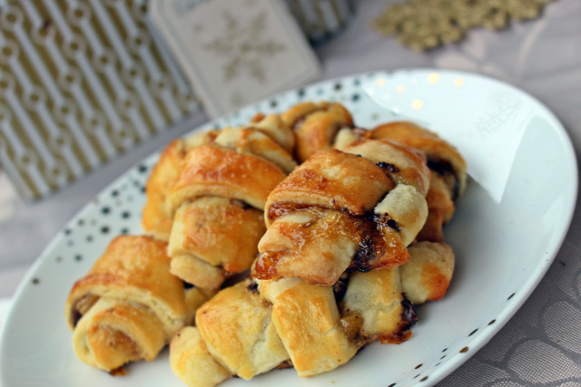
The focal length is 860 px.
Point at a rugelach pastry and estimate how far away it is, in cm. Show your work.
Pixel: (225, 199)
Edges: (187, 281), (267, 116)
Apparent span = sqrt((267 - 187)**2 + (281 - 116)**2) = 183 px
True span ~ 6.2 cm
Depth = focal length * true span / apparent span = 860 * 6.2 / 183 = 29.1 cm
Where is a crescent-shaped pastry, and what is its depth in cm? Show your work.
Pixel: (345, 214)
Edges: (252, 270), (427, 169)
Apparent span = sqrt((427 - 252)**2 + (270 - 169)**2) = 202 px
True span ~ 6.0 cm
Depth = focal length * true span / apparent span = 860 * 6.0 / 202 = 25.5 cm
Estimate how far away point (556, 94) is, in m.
0.349
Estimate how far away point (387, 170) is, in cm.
26.9
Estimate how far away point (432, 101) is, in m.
0.355
